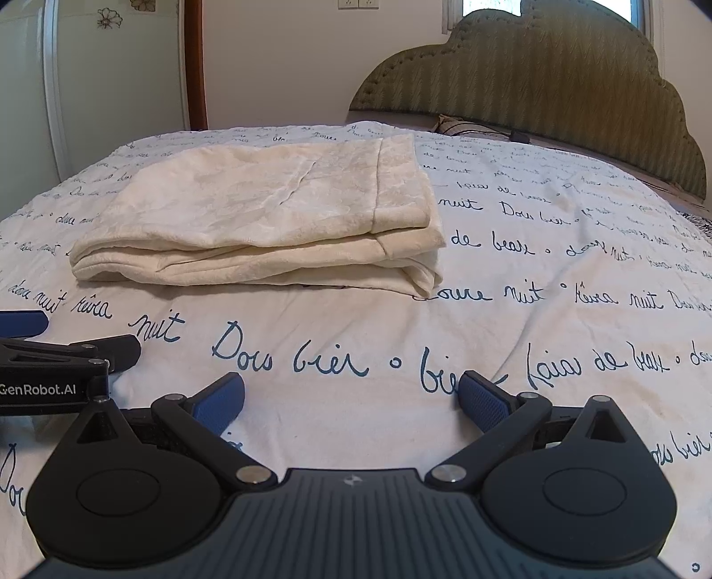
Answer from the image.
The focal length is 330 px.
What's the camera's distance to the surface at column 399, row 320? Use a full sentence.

The surface at column 399, row 320 lies at roughly 18.2 centimeters from the camera.

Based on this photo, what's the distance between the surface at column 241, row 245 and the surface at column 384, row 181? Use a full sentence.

Measured in 3D, the distance from the surface at column 241, row 245 to the surface at column 384, row 181 is 11.6 centimeters.

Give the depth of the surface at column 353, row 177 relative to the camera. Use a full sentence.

The z-distance from the camera to the surface at column 353, row 177 is 25.8 centimeters.

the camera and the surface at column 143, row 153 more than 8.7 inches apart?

Yes.

